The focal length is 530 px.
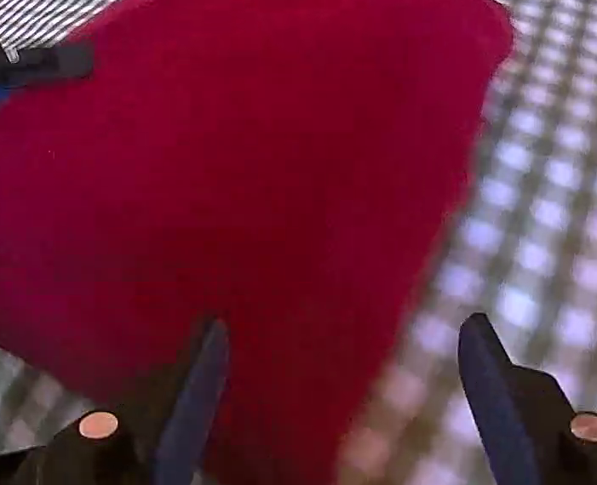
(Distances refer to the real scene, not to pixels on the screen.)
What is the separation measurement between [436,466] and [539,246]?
111 mm

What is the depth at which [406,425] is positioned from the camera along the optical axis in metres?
0.187

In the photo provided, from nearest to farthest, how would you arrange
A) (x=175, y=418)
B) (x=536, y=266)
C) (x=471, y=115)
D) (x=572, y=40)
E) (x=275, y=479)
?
(x=175, y=418) → (x=275, y=479) → (x=536, y=266) → (x=471, y=115) → (x=572, y=40)

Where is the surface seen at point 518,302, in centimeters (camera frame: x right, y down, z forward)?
(9.2, 2.7, 20.8)

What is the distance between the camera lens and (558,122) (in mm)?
267

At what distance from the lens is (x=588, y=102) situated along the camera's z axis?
27.1cm

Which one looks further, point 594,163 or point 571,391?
point 594,163

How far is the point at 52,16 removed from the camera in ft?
1.610

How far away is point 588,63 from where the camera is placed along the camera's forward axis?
291 millimetres

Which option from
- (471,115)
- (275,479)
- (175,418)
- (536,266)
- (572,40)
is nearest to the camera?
(175,418)

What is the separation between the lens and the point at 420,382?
0.645ft

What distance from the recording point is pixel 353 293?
0.206m

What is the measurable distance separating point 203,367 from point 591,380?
15.7 cm

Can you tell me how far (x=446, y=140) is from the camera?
0.802 ft

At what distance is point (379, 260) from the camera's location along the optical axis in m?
0.214

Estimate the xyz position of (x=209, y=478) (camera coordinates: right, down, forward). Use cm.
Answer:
(-3.5, 9.1, 18.6)

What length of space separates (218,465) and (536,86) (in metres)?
0.270

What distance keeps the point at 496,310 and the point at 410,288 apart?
0.038 meters

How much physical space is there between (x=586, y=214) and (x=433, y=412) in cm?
12.3

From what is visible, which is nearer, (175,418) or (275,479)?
(175,418)

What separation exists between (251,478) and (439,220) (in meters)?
0.137

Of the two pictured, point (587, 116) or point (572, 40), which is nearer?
point (587, 116)

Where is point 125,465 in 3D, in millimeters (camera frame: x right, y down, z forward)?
(-28, 35, 75)
